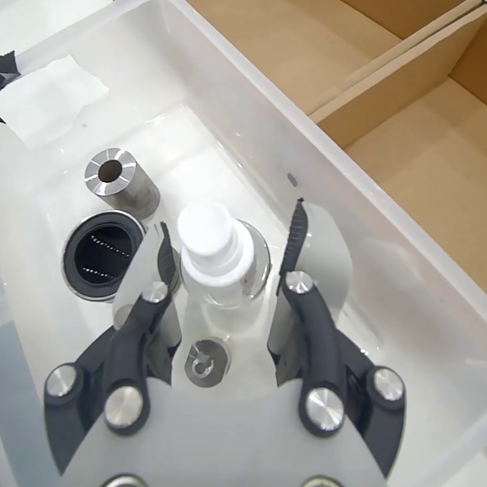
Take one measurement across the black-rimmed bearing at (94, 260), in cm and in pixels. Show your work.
Physical size ≈ 5.0 cm
Opposite edges: (77, 295), (119, 211)
Size in pixels = √((119 - 77)² + (295 - 211)²) = 94 px
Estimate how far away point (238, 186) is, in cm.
22.8
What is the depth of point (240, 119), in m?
0.18
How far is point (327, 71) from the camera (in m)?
0.26
